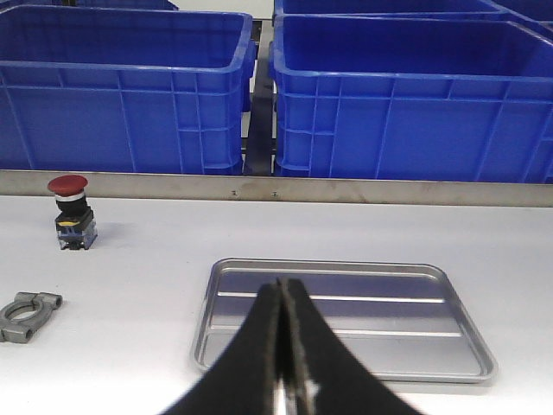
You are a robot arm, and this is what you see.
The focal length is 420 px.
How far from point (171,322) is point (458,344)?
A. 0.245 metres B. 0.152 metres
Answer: A
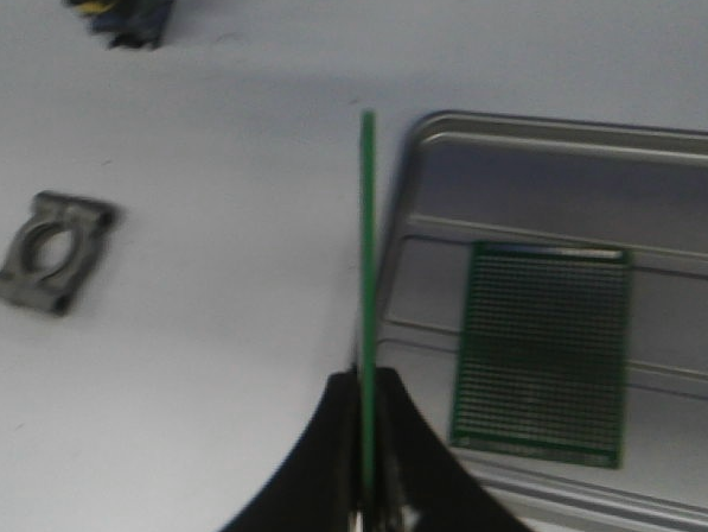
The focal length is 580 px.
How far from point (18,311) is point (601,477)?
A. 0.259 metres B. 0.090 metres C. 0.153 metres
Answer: A
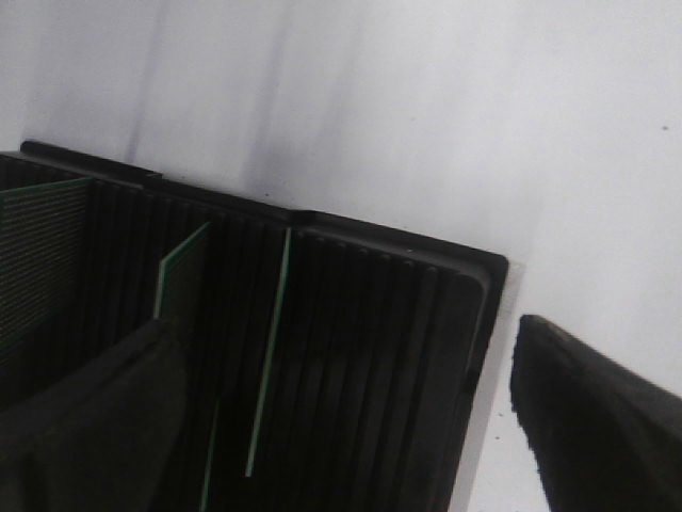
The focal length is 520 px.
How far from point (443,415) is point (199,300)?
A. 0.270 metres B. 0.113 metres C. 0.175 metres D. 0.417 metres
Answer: B
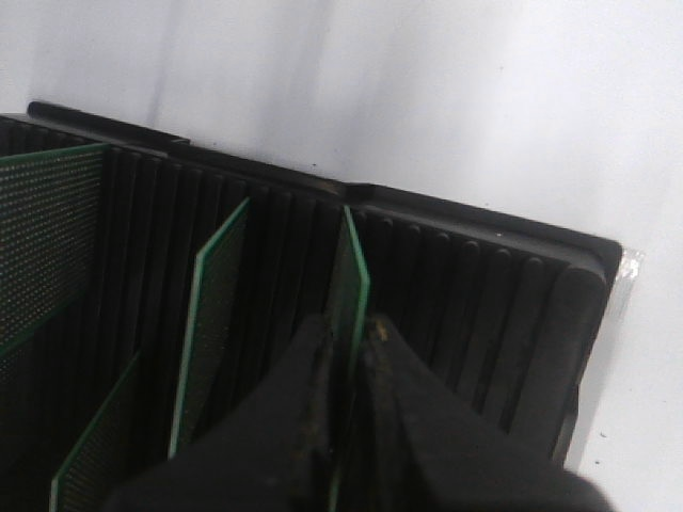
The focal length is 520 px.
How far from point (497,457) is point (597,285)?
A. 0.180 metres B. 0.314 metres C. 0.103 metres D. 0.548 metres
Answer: C
